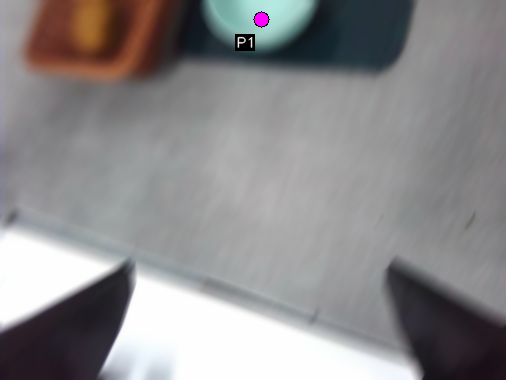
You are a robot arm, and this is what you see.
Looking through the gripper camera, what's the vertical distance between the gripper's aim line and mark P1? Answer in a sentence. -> The TCP, moving up or down in the tool frame to center on mark P1, needs to go 10.4 cm up.
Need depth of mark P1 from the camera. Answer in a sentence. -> The photo places mark P1 at a depth of 40.7 cm.
